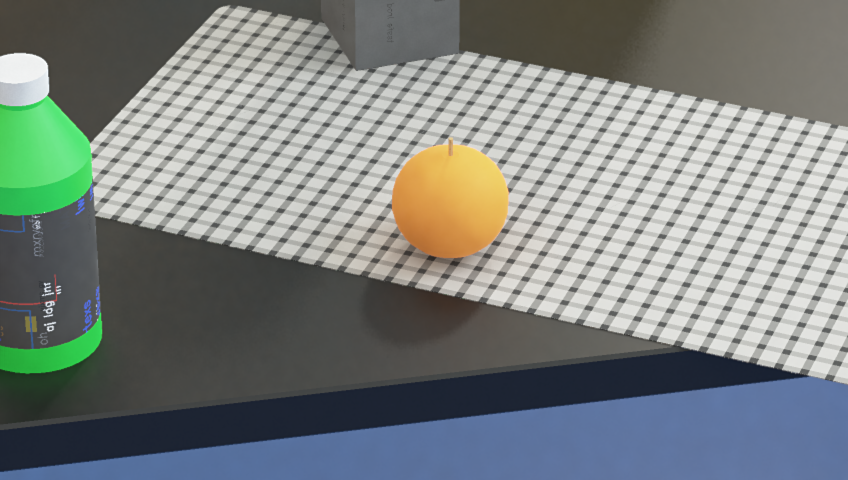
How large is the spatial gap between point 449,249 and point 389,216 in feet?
0.229

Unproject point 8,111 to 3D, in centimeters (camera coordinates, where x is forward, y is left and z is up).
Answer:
(165.5, 20.6, 6.4)

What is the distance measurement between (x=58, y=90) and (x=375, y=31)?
0.622 ft

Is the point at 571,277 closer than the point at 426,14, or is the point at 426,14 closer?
the point at 571,277

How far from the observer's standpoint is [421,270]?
1796 mm

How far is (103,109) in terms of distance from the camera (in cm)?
194.1

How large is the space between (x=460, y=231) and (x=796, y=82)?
0.293 meters

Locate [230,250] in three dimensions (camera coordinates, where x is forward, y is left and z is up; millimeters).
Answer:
(1813, 105, -6)

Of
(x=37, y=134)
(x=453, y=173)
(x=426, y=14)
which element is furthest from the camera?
(x=426, y=14)

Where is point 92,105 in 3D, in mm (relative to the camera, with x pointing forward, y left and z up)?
(1945, 193, 78)

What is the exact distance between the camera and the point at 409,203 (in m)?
1.778

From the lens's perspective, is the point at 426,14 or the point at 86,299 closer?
the point at 86,299

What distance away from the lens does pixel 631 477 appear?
9.029ft

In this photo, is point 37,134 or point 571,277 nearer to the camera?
point 37,134

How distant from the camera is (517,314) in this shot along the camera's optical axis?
1.762m

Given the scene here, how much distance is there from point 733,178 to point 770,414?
0.976 metres

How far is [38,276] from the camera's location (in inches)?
66.29

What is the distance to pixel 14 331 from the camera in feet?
5.582

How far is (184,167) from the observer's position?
1.885m

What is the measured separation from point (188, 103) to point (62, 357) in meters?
0.274

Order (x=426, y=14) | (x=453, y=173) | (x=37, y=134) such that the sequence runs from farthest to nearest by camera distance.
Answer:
(x=426, y=14), (x=453, y=173), (x=37, y=134)

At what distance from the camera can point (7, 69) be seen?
165.6 centimetres

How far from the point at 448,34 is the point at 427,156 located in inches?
8.42
